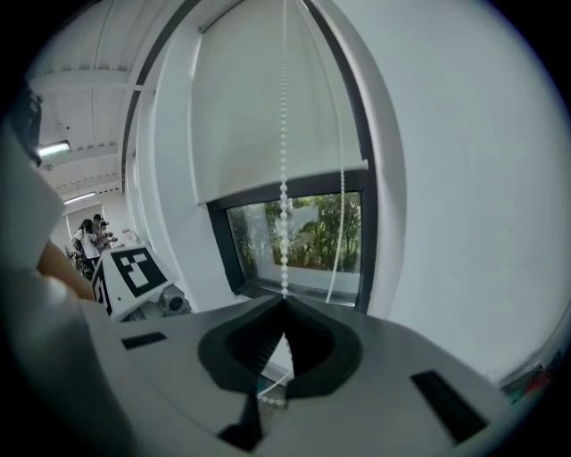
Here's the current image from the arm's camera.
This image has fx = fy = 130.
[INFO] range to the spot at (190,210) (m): 0.598
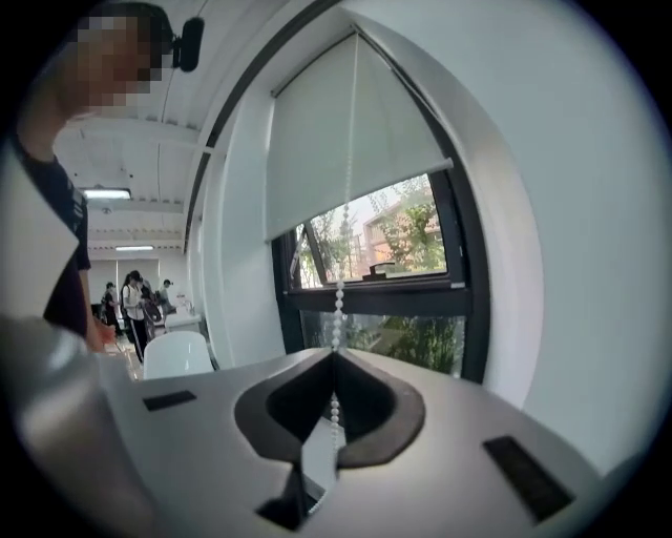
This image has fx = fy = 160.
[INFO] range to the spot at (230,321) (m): 0.556
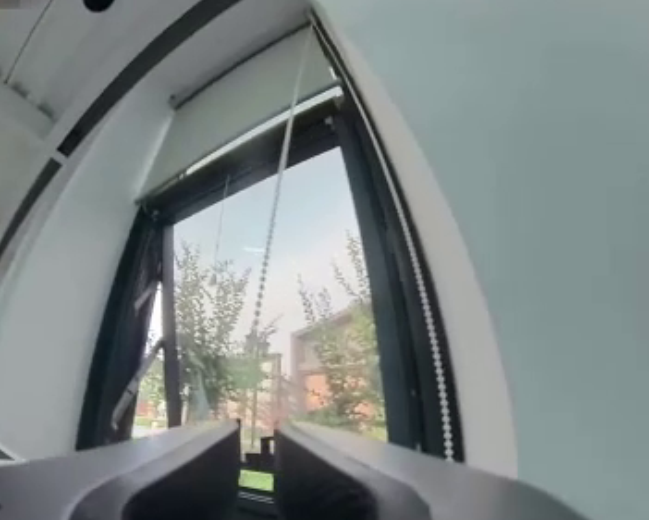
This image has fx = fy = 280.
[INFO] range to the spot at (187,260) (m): 0.801
